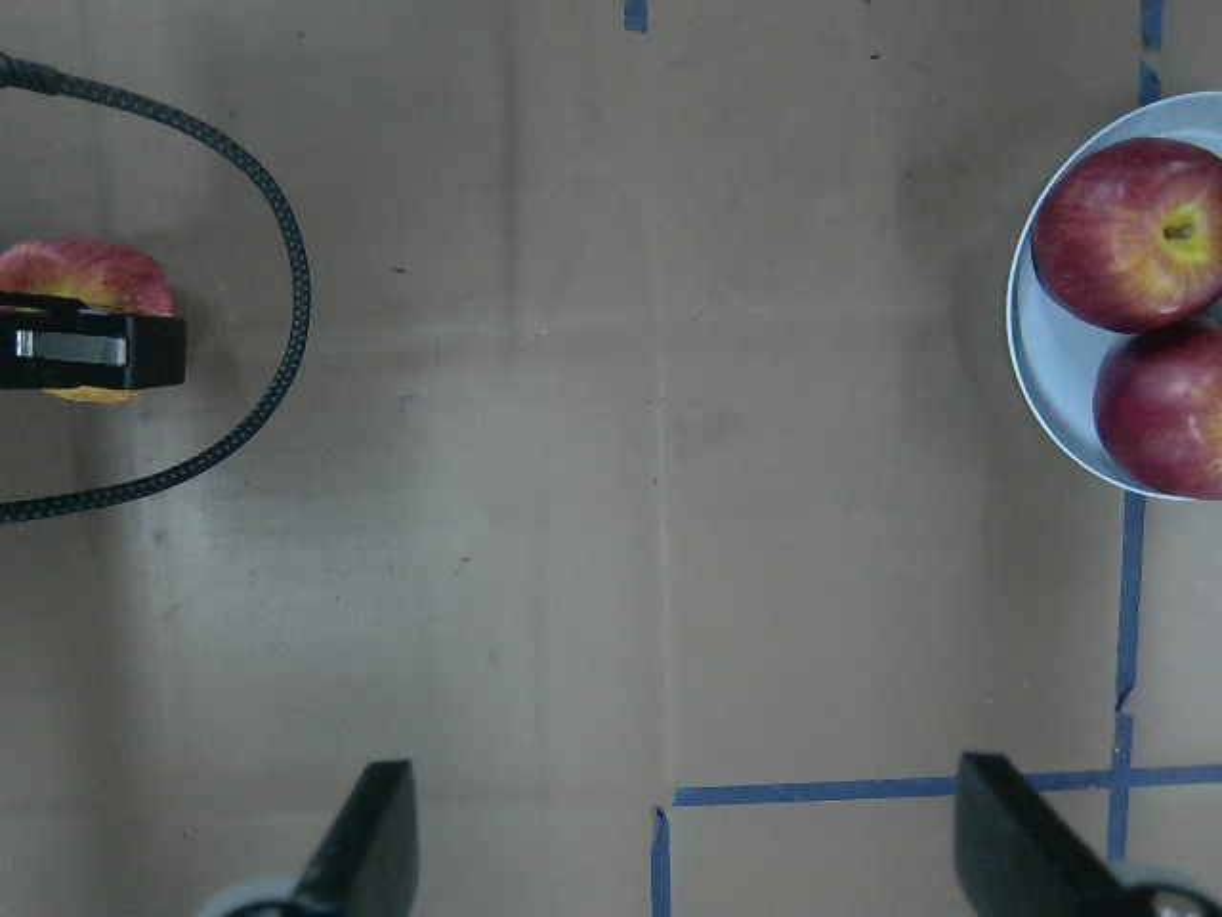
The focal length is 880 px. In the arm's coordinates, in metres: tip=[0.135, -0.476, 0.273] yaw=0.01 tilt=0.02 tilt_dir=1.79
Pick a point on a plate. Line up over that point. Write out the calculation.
Plate: pixel (1058, 352)
Going straight down, the gripper lands at: (644, 535)
Offset right in the picture ≈ 0.194 m
Offset up in the picture ≈ 0.086 m
Picture right, in the arm's axes = (cos(yaw), sin(yaw)) = (cos(0.01), sin(0.01)) = (1.000, 0.010)
Picture up, in the arm's axes = (-sin(yaw), cos(yaw)) = (-0.010, 1.000)
Move = offset right × picture right + offset up × picture up = 0.194 × (1.000, 0.010) + 0.086 × (-0.010, 1.000) = (0.193, 0.088) m
Target = tip + move = (0.135, -0.476) + (0.193, 0.088) = (0.328, -0.388) m
Distance to move = √(0.193² + 0.088²) = 0.212 m
Lined up to begin with (within 0.02 m)? 0.212 ≥ 0.02, so no
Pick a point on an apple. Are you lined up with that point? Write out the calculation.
Apple: pixel (1127, 234)
Going straight down, the gripper lands at: (644, 535)
Offset right in the picture ≈ 0.189 m
Offset up in the picture ≈ 0.130 m
Picture right, in the arm's axes = (cos(yaw), sin(yaw)) = (cos(0.01), sin(0.01)) = (1.000, 0.010)
Picture up, in the arm's axes = (-sin(yaw), cos(yaw)) = (-0.010, 1.000)
Move = offset right × picture right + offset up × picture up = 0.189 × (1.000, 0.010) + 0.130 × (-0.010, 1.000) = (0.188, 0.132) m
Target = tip + move = (0.135, -0.476) + (0.188, 0.132) = (0.323, -0.344) m
Distance to move = √(0.188² + 0.132²) = 0.230 m
Lined up (within 0.02 m)? 0.230 ≥ 0.02, so no
